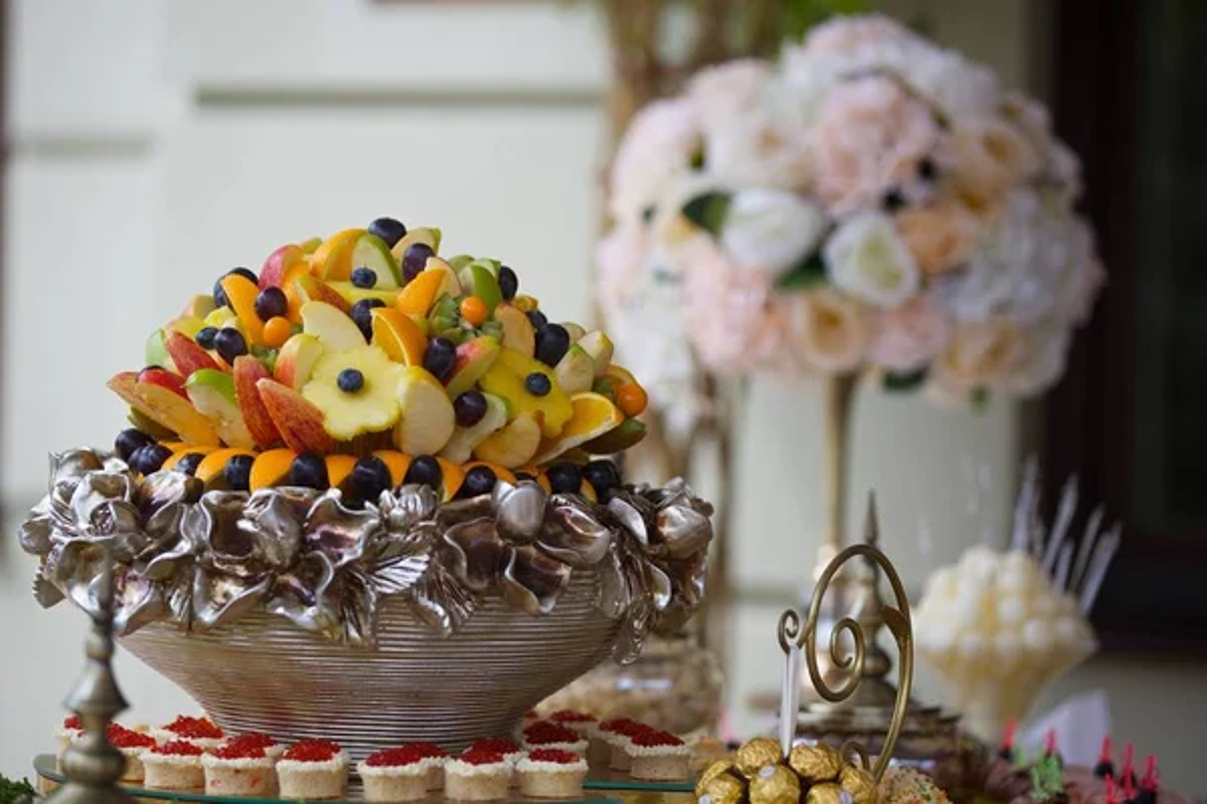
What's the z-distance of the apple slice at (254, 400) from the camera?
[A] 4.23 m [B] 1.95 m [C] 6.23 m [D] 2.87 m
[B]
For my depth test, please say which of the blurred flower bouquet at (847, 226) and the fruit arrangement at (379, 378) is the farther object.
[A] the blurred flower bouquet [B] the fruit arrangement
[A]
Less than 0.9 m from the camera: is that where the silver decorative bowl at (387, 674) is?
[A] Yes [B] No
[B]
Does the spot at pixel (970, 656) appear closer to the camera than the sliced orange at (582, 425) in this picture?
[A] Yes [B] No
[B]
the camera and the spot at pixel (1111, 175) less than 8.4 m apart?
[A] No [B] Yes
[B]
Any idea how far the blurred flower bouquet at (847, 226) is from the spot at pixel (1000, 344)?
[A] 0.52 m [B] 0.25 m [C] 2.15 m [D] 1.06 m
[B]
